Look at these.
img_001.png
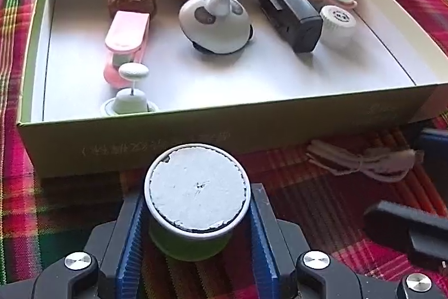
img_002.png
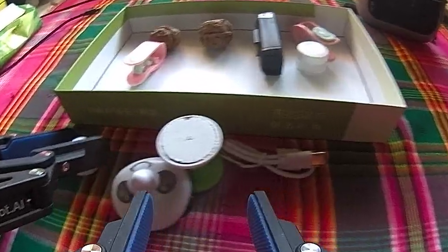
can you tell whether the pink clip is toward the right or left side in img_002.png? left
